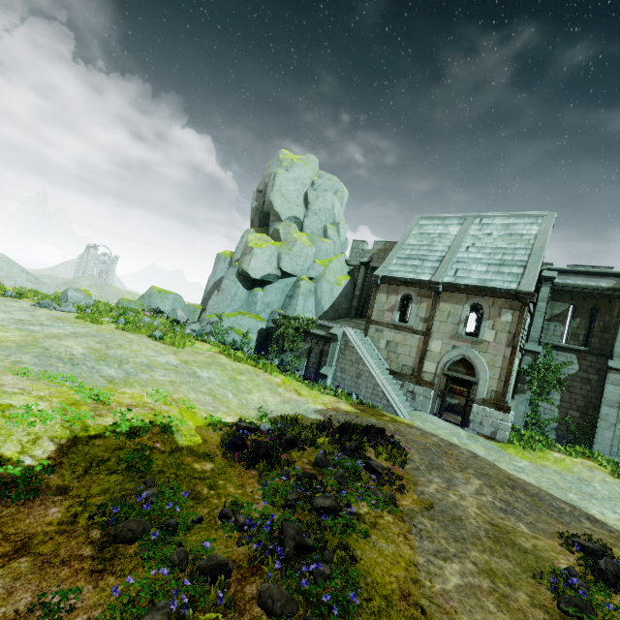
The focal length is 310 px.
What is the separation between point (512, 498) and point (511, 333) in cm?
867

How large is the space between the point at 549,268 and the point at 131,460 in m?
22.9

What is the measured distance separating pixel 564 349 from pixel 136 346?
2256cm

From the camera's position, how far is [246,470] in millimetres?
7293

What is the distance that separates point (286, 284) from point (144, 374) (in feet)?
50.6

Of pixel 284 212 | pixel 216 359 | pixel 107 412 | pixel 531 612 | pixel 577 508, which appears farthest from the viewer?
pixel 284 212

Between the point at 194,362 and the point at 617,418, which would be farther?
the point at 617,418

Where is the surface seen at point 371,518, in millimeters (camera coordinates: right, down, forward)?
(1320, 4480, 6652)

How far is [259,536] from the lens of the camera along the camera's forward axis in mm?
5336

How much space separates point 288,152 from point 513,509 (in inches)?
1459

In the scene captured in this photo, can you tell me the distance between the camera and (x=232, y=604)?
3982mm

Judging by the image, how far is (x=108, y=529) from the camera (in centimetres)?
477

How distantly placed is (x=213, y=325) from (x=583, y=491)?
20932mm

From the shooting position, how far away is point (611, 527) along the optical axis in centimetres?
925

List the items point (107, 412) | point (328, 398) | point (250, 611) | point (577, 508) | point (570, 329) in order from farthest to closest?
1. point (570, 329)
2. point (328, 398)
3. point (577, 508)
4. point (107, 412)
5. point (250, 611)

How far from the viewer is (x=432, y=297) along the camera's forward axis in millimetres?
18422

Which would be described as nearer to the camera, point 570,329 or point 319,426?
point 319,426

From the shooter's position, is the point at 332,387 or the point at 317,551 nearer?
the point at 317,551

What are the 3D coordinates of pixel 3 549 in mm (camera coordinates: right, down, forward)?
(-3976, 3109, 4020)

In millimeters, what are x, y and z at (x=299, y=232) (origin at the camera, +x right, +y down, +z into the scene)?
(-861, -6604, 26250)

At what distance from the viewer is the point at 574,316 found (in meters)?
18.0

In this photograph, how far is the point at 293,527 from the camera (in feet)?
18.0

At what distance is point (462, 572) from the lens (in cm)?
569
